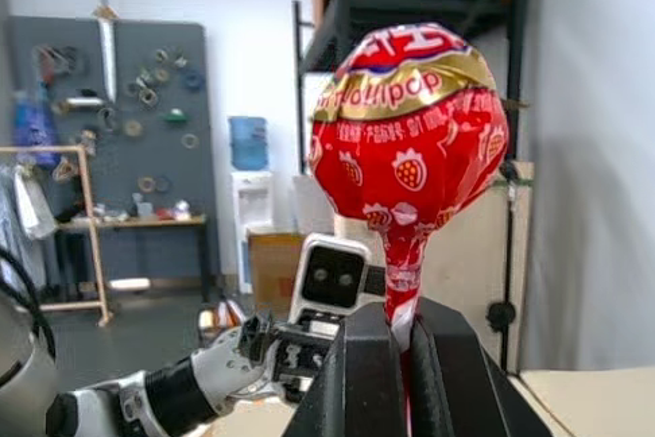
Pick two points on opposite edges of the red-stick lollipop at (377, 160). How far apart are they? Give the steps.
Actual size ≈ 3.0 cm
Endpoints: (311, 124), (463, 208)
Apparent size = sqrt((463 - 311)^2 + (208 - 124)^2) = 174 px
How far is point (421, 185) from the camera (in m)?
0.083
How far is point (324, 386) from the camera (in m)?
0.070
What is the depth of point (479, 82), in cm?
8.5
